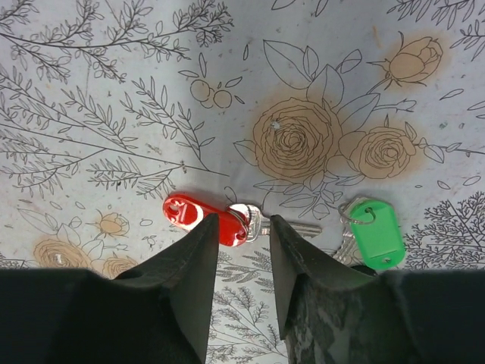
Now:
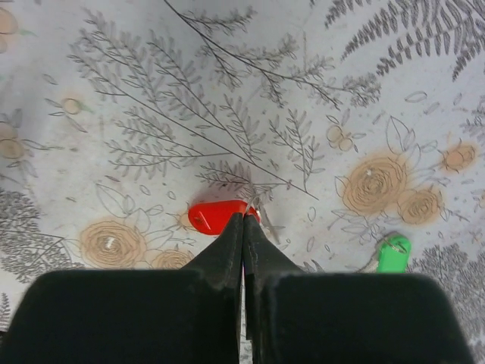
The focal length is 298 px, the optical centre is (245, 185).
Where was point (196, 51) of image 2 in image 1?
[11, 55]
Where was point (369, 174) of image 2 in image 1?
[277, 127]
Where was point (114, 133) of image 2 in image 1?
[1, 160]
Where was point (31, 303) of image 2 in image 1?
on the gripper
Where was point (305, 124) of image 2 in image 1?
[159, 92]
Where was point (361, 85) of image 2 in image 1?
[198, 15]
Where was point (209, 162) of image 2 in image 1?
[91, 164]
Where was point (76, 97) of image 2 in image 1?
out of view
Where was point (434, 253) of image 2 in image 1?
[446, 213]
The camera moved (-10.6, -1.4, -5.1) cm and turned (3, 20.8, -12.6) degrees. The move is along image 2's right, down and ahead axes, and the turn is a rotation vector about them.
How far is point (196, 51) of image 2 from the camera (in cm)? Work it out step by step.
Same point in image 1: (11, 55)
Lens distortion: small
Without the rotation = (11, 55) rotated by (-3, -20.8, 12.6) degrees = (-173, -65)
Disparity in x = -173 - 196 = -369 px
Pixels from centre = -173 - 245 = -418 px
Depth = (focal length · move right - pixels from centre · move ahead) / disparity = (298 · (-10.6) - (-418) · (-5.1)) / (-369) = (-3158.8 - 2131.8) / (-369) = -5290.6 / (-369) = 14.3 cm
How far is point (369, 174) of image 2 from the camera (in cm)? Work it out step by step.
Same point in image 1: (277, 127)
Lens distortion: small
Without the rotation = (277, 127) rotated by (-3, -20.8, 12.6) degrees = (179, 138)
Disparity in x = 179 - 369 = -190 px
Pixels from centre = 179 - 245 = -66 px
Depth = (focal length · move right - pixels from centre · move ahead) / disparity = (298 · (-10.6) - (-66) · (-5.1)) / (-190) = (-3158.8 - 336.6) / (-190) = -3495.4 / (-190) = 18.4 cm
